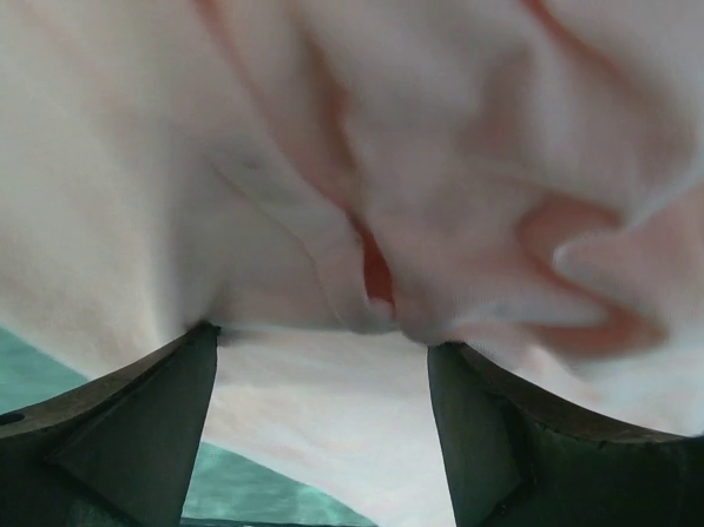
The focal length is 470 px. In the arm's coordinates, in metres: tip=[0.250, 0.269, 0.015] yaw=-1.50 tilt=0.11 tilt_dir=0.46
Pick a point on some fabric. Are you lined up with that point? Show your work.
Fabric: at (354, 183)
Going straight down, the gripper lands at: (319, 338)
Offset right in the picture ≈ 0.010 m
Offset up in the picture ≈ 0.056 m
Picture right, in the arm's axes = (cos(yaw), sin(yaw)) = (cos(-1.50), sin(-1.50)) = (0.071, -0.997)
Picture up, in the arm's axes = (-sin(yaw), cos(yaw)) = (0.997, 0.071)
Move = offset right × picture right + offset up × picture up = 0.010 × (0.071, -0.997) + 0.056 × (0.997, 0.071) = (0.057, -0.006) m
New position = tip + move = (0.250, 0.269) + (0.057, -0.006) = (0.307, 0.263) m
Distance to move = √(0.057² + (-0.006)²) = 0.057 m
Lined up (within 0.02 m)? 0.057 ≥ 0.02, so no
